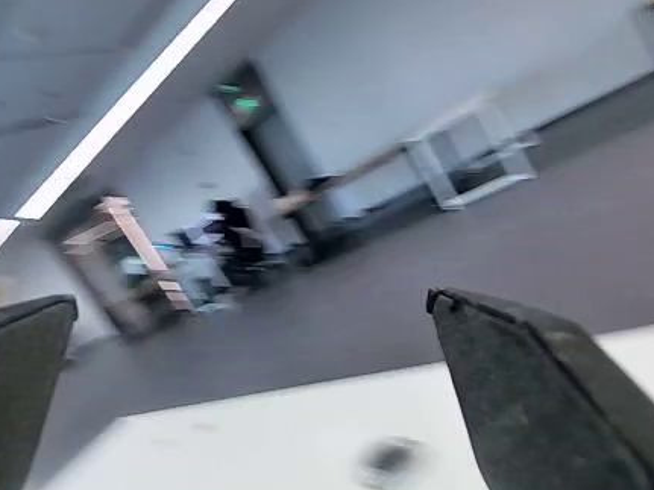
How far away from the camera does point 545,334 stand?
0.231 feet

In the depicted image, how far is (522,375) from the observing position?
0.07 metres

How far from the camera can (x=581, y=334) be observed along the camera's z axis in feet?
0.23

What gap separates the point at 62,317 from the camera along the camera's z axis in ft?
0.28

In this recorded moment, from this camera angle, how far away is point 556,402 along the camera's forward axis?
0.07 m

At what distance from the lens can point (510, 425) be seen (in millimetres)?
75

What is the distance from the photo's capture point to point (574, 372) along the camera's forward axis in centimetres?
6.5

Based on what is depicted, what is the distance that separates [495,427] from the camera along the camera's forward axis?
0.257 ft

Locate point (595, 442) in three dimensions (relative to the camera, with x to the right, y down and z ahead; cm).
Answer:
(3.2, 2.4, 6.0)

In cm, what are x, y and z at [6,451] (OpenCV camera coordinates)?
(-4.9, 3.2, 6.5)

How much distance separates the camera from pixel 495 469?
0.08 meters

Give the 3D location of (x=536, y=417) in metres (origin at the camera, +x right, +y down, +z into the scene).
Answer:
(0.029, 0.024, 0.069)
